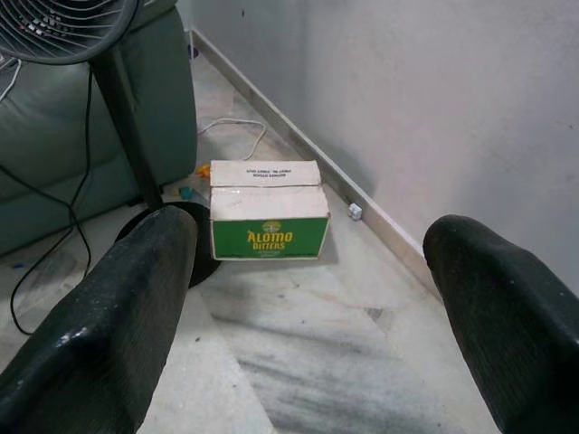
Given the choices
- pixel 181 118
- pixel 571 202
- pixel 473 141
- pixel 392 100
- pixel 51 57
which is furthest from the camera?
pixel 181 118

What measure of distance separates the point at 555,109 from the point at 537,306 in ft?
2.023

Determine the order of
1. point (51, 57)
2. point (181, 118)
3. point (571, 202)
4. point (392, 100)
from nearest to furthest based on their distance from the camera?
point (51, 57)
point (571, 202)
point (392, 100)
point (181, 118)

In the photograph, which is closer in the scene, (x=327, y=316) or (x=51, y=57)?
(x=51, y=57)

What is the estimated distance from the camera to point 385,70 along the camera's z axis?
0.777m

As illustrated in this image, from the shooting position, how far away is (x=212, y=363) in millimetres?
801

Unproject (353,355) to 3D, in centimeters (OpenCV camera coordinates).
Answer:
(14.2, 31.4, 81.8)

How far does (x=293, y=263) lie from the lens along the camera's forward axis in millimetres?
967

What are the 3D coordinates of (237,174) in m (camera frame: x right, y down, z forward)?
(-0.129, -0.100, 0.907)

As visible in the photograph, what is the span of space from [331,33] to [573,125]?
1.823 ft

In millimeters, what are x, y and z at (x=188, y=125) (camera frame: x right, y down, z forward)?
(-268, -239, 973)

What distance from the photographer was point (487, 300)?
0.242ft

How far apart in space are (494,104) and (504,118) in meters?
0.030

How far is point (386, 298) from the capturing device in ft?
2.972

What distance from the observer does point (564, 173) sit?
1.827 ft

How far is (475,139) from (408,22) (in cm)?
25.6

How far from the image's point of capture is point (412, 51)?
0.704 metres

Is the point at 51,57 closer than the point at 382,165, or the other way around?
the point at 51,57

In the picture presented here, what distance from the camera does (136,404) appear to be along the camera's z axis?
0.228ft

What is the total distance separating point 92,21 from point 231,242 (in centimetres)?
55.2

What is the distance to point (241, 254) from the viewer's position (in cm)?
93.0

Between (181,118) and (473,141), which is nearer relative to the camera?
(473,141)

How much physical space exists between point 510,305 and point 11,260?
3.862 ft
